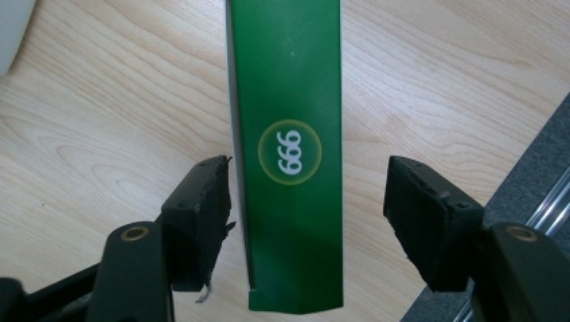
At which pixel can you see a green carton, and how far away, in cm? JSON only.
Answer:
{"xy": [289, 154], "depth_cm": 7.6}

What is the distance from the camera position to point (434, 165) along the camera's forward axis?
218 mm

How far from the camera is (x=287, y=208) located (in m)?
0.078

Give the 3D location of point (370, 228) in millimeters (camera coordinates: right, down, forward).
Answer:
(67, 53, 227)

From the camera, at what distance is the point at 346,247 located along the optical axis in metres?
0.230

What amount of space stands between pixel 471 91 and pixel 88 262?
0.324 metres

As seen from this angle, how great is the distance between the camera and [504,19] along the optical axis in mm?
200

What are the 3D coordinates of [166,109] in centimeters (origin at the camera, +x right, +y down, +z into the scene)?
(-8.7, -3.8, 21.4)

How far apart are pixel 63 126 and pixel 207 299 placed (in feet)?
0.575

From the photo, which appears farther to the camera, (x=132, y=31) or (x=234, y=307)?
(x=234, y=307)

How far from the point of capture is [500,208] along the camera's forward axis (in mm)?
892

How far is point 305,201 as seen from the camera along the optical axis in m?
0.078

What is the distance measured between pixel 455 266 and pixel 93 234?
0.832 ft

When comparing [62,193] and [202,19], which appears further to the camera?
[62,193]

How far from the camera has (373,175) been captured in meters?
0.220

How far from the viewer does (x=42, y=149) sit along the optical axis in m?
0.220

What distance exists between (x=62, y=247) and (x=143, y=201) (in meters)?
0.080
